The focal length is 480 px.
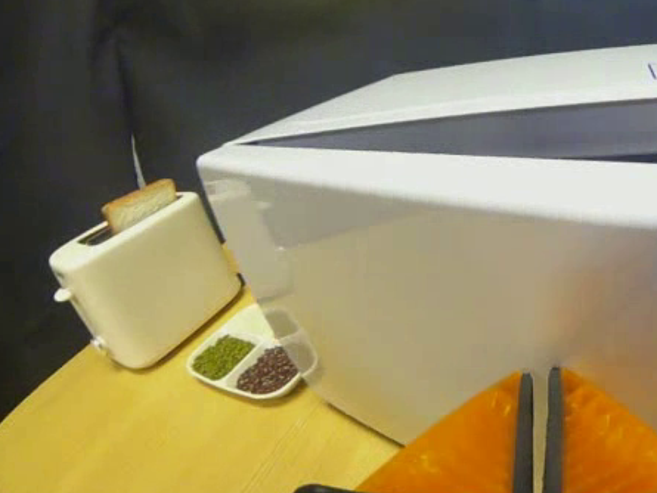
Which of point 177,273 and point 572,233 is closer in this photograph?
point 572,233

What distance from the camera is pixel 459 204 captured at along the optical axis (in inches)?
5.13

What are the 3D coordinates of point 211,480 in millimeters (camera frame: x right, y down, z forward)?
(-123, 216, 351)

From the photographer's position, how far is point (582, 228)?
0.103m

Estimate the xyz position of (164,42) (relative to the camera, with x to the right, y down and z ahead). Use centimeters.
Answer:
(-35.2, -39.8, 81.0)

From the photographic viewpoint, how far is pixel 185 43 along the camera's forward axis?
0.790 metres

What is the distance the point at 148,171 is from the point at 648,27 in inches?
37.01

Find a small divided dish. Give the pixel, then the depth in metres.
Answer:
[251, 363], 0.471 metres

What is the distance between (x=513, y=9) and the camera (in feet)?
1.634

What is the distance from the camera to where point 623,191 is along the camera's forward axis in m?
0.096

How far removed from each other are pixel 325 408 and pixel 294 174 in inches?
10.49

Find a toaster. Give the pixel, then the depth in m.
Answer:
(145,287), 0.521 m

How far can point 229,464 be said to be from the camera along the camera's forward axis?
363 millimetres

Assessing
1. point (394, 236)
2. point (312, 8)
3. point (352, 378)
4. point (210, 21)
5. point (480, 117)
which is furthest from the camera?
point (210, 21)

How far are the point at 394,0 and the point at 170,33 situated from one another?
1.501ft

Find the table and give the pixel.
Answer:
[151, 462]

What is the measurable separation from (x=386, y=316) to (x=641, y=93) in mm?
148

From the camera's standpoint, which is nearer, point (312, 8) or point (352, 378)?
point (352, 378)

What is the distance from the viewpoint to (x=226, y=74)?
30.53 inches

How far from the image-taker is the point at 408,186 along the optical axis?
146 mm
